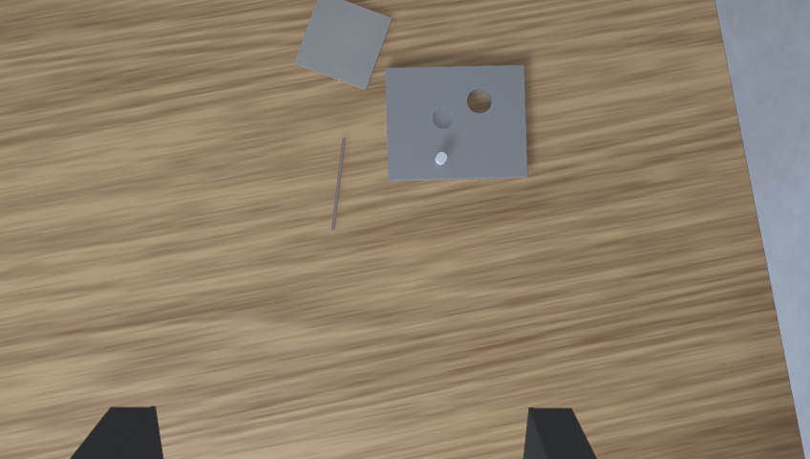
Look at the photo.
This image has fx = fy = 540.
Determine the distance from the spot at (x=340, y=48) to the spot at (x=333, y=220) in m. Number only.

0.147

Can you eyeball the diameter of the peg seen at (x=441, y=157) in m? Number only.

0.009

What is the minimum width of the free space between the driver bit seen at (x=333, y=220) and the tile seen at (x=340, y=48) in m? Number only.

0.045

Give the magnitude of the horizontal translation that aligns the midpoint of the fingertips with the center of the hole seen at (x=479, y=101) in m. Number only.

0.183

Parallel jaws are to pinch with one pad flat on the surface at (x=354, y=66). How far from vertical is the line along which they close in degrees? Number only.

0

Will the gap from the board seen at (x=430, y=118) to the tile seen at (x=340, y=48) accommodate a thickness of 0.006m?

Yes.

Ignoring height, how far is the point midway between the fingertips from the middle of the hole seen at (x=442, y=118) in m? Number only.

0.157

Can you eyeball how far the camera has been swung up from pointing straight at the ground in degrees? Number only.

2

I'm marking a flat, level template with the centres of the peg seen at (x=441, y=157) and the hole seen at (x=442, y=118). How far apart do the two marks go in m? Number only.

0.035

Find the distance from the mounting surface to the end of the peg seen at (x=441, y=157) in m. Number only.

0.013

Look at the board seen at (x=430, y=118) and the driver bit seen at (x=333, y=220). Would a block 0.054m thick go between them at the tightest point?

No.

